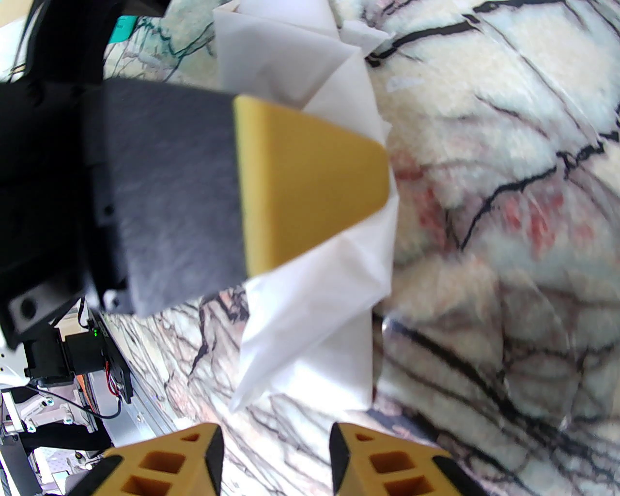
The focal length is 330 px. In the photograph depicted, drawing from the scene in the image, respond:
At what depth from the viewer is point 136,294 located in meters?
0.069

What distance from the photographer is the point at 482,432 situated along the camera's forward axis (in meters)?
0.075

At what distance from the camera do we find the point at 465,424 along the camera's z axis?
8.0cm

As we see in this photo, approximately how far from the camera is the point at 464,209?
7.8 cm

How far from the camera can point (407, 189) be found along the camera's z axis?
0.091 meters

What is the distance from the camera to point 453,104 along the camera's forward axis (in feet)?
0.247

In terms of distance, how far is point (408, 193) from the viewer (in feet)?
0.298

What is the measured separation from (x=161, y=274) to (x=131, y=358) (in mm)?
320

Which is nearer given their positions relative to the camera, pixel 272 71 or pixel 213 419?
pixel 272 71

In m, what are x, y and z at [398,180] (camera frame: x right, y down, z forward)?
(0.036, -0.021, 0.093)

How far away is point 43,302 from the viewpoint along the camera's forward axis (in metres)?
0.069

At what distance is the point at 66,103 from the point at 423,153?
0.330 feet

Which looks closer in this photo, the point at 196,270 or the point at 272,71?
the point at 196,270

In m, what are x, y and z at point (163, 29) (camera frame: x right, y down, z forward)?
(-0.096, -0.182, 0.205)

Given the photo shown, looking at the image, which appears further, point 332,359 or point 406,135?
point 332,359

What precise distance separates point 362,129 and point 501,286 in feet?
0.185

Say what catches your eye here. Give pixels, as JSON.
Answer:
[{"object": "paper napkin", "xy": [315, 315]}]

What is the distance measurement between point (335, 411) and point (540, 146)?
0.394ft
